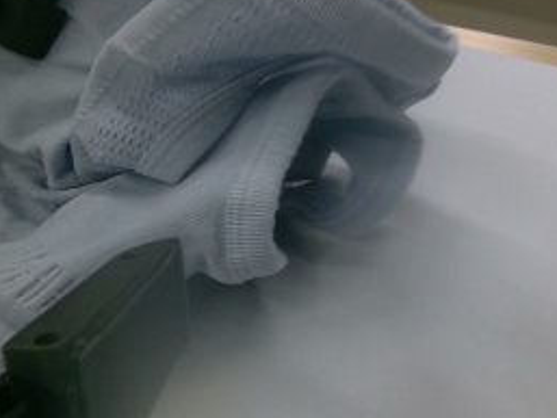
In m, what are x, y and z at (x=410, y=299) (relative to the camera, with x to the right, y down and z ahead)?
(0.051, 0.035, 0.177)

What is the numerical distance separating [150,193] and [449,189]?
14.3 centimetres

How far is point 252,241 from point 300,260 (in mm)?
64

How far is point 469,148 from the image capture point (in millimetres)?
255

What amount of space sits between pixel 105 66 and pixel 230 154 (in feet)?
0.147

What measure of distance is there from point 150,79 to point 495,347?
14.4 cm

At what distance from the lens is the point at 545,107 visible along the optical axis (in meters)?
0.281

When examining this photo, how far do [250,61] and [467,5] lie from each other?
148.5 cm

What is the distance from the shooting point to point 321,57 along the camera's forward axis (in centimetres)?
15.3

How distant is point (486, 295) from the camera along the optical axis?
6.82 inches

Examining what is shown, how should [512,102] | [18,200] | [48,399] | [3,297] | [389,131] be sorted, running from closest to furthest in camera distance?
1. [48,399]
2. [3,297]
3. [389,131]
4. [18,200]
5. [512,102]

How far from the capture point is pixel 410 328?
0.547 ft

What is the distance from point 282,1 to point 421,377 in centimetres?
12.6

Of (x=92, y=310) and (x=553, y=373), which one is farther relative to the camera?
(x=553, y=373)

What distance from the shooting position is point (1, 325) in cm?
14.0

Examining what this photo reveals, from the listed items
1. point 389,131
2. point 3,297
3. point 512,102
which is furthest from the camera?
point 512,102

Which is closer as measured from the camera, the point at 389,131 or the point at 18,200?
the point at 389,131

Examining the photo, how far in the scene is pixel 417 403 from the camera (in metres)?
0.144

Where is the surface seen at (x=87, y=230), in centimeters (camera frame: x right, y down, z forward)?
(-5.9, 0.7, 15.9)

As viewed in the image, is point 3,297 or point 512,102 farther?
point 512,102

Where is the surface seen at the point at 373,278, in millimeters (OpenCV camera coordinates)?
(39, 28, 188)

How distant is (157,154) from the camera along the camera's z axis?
159 millimetres

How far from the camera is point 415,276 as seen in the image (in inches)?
7.34
